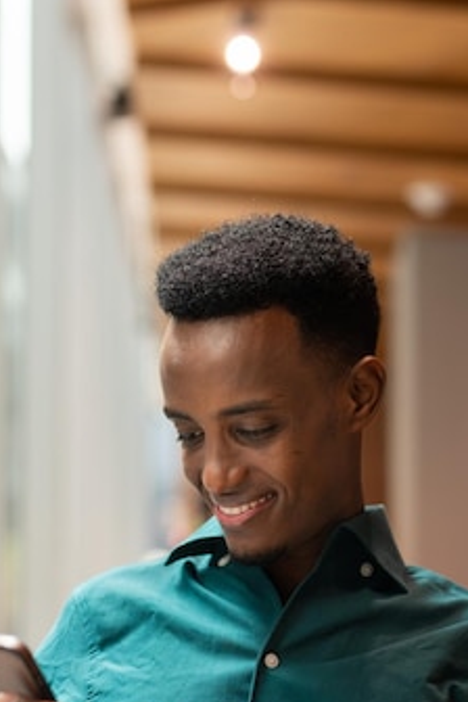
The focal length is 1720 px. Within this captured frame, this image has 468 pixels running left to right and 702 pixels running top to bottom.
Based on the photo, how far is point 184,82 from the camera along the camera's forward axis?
7.74 metres

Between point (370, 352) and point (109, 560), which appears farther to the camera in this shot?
point (109, 560)

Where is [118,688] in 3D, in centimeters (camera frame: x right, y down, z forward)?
(-11, 33, 166)

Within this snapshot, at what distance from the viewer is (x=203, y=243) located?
5.68ft

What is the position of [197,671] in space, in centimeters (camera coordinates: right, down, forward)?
(-4, 31, 165)

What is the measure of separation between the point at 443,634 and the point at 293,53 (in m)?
5.93

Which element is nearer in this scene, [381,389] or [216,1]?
[381,389]

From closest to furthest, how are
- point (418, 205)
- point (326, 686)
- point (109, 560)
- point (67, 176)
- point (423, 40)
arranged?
1. point (326, 686)
2. point (67, 176)
3. point (423, 40)
4. point (109, 560)
5. point (418, 205)

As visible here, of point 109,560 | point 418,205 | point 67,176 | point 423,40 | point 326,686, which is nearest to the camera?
point 326,686

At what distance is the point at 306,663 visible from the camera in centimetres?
162

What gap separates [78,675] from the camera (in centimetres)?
170

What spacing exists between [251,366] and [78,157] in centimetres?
514

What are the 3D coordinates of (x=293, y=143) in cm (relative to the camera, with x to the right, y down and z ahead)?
(31, -108, 893)

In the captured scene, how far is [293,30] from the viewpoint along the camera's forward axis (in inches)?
276

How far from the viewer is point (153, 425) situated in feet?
62.6

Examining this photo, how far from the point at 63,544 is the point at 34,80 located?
5.00 ft

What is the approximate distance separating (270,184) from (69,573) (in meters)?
4.50

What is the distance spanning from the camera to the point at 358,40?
7.12 meters

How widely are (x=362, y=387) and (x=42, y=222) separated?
348 centimetres

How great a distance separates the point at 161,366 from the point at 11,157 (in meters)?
3.60

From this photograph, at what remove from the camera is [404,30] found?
6957 millimetres

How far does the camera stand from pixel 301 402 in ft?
5.46

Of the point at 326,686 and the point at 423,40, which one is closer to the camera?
the point at 326,686
